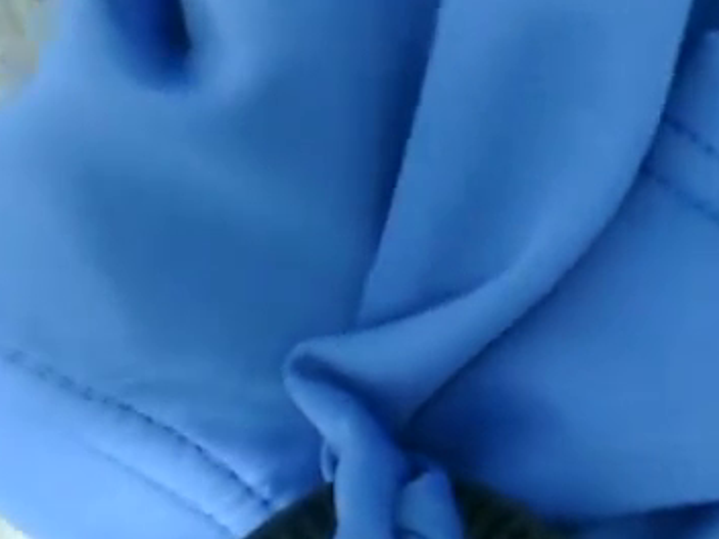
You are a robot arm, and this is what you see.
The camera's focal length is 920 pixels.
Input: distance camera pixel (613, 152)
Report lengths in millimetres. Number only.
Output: 111
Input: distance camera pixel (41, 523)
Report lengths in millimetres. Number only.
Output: 138
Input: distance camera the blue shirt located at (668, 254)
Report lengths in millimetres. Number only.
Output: 116
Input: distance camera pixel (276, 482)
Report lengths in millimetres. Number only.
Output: 131
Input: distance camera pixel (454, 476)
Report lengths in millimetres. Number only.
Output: 126
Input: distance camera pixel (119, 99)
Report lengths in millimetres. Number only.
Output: 120
